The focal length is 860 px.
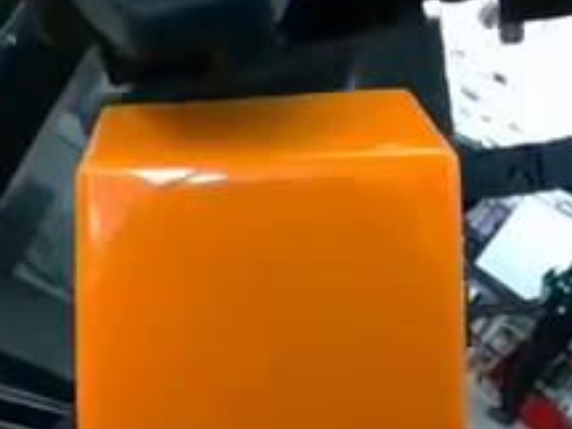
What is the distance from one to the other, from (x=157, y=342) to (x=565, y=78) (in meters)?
3.72

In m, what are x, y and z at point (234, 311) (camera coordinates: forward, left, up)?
(0.069, 0.004, -0.008)

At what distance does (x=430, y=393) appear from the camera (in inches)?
2.74

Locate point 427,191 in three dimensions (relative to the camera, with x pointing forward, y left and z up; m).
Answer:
(0.071, -0.011, 0.002)

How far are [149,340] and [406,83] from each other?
80mm

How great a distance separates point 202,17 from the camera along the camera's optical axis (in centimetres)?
6.6

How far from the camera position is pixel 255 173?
0.07m

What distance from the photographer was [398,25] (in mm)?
138

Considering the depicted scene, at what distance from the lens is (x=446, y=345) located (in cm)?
7.0

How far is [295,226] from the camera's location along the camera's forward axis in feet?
0.23

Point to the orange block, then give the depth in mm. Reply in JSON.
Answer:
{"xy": [268, 393], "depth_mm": 68}

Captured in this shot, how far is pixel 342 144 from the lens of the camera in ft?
0.24

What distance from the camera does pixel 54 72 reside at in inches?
21.52

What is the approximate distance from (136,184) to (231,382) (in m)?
0.02
